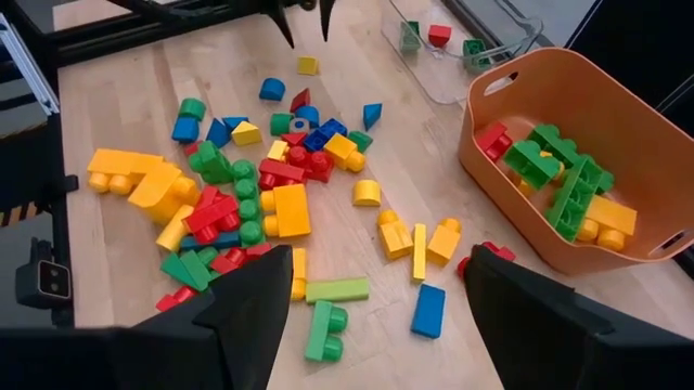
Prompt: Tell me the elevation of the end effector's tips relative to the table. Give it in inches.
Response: 13.2

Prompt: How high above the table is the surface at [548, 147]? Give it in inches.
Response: 1.1

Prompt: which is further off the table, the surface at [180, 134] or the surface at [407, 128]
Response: surface at [180, 134]

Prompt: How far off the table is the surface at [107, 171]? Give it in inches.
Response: 1.3

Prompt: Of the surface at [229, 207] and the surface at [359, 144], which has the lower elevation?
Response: surface at [359, 144]

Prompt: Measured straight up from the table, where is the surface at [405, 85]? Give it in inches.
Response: 0.0

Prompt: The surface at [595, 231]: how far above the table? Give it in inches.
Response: 1.2

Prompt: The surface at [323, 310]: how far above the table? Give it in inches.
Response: 1.1

